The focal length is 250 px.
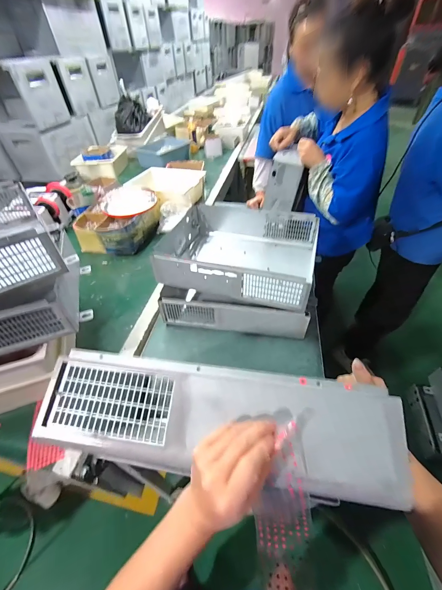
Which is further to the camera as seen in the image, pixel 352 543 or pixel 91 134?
pixel 91 134

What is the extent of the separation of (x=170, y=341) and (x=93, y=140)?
1.760 meters

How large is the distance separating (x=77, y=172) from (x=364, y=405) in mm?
1771

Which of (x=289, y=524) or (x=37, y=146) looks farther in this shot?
(x=37, y=146)

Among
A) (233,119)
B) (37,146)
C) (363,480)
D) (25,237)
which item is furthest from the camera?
(233,119)

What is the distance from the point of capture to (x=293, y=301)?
61.4 cm

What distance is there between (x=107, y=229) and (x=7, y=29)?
1.333m

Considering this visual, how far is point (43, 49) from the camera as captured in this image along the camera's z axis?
4.679ft

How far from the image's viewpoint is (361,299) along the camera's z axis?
56.06 inches

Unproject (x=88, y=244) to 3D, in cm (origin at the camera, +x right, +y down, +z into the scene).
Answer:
(-53.8, -20.5, 101.9)

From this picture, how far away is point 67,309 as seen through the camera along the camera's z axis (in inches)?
20.97

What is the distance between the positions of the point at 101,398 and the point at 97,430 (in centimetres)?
3.5

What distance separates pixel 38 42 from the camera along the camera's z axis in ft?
4.582

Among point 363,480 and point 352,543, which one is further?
point 352,543

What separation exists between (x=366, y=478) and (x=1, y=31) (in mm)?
2267

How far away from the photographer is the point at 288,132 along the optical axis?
2.960 ft

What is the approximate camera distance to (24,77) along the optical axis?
126.8 cm

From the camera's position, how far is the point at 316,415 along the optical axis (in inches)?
11.06

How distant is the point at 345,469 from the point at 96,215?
1155mm

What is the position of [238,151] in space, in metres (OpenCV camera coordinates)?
(0.123, -1.009, 1.764)

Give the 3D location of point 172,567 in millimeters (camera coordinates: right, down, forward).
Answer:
(-44, 245, 226)

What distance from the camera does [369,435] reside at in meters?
0.270

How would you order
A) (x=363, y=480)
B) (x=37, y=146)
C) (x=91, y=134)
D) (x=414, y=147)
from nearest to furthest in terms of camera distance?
(x=363, y=480), (x=414, y=147), (x=37, y=146), (x=91, y=134)
